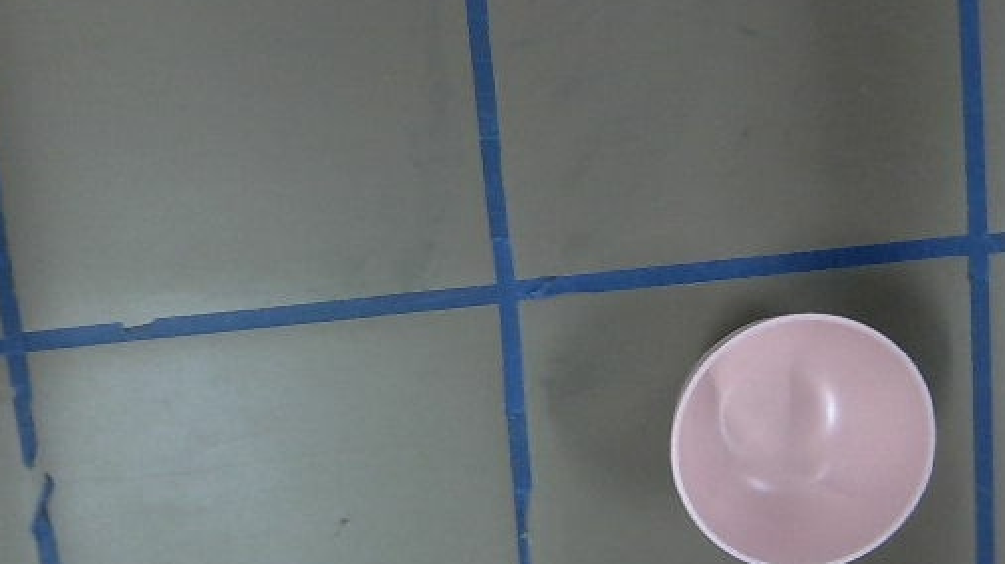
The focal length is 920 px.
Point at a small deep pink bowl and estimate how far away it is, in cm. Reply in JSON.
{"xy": [805, 416], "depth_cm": 46.8}
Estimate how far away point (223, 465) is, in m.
0.464
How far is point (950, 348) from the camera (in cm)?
46.8
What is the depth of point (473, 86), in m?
0.447
